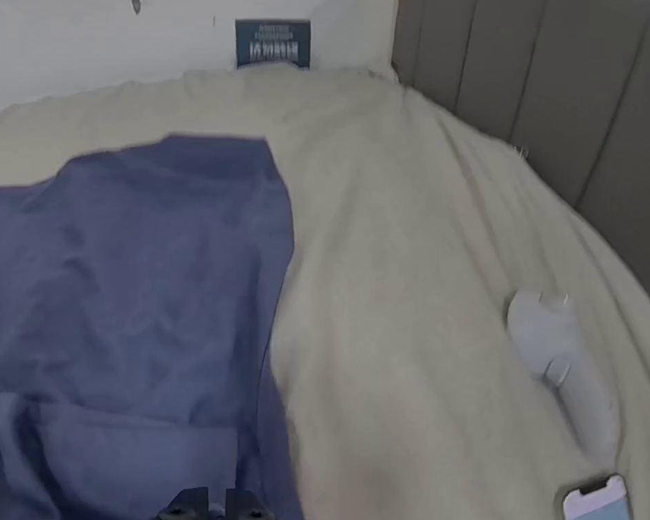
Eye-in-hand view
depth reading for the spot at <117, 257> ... 272 mm
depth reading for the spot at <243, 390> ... 214 mm
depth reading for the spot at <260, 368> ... 227 mm
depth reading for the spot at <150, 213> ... 310 mm
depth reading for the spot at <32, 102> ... 636 mm
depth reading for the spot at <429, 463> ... 203 mm
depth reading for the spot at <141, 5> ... 715 mm
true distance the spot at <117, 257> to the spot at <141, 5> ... 771 mm
